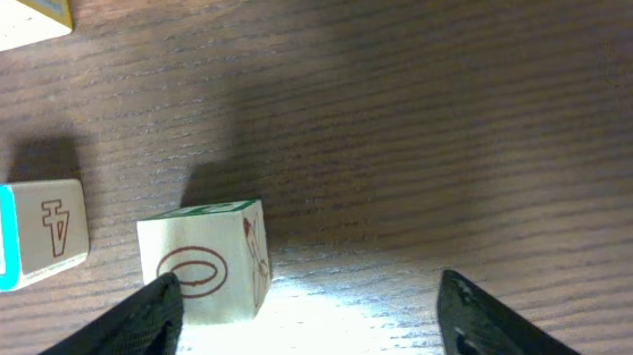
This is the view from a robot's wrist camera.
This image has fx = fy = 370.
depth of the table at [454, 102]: 122 millimeters.
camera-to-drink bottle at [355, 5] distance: Not in this picture.
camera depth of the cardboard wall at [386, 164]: Not in the image.
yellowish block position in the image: [9, 8]
